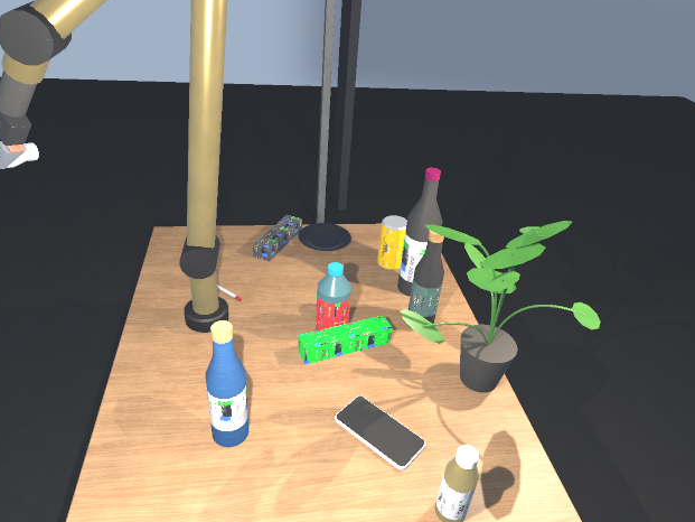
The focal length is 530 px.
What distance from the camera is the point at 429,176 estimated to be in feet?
3.553

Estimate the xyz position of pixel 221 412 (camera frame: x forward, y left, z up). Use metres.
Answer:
(0.813, 0.194, -0.233)

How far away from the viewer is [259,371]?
1002 millimetres

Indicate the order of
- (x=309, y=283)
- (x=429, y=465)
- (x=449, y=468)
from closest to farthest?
(x=449, y=468) → (x=429, y=465) → (x=309, y=283)

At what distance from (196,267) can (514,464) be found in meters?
0.657

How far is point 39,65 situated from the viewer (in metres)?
0.728

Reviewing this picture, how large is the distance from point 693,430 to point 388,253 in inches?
60.35

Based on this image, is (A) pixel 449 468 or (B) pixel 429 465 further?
(B) pixel 429 465

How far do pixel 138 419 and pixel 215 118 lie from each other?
20.40 inches

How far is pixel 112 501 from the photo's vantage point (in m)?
0.772

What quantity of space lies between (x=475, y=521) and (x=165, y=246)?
0.944m

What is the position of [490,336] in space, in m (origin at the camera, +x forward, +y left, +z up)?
(0.960, -0.261, -0.137)

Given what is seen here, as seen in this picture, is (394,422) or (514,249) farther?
(394,422)

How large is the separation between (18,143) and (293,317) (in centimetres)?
58.8

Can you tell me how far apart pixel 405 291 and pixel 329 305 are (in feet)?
0.833

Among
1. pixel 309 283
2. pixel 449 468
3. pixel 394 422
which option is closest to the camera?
pixel 449 468

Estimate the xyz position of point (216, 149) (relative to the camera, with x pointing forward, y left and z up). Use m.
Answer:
(0.891, 0.220, 0.187)

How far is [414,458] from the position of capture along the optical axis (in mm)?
861

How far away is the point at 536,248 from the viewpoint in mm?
755

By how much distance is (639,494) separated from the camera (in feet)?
5.705

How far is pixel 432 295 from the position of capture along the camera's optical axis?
1.074m

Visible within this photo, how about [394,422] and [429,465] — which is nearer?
[429,465]

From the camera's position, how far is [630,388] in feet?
7.016
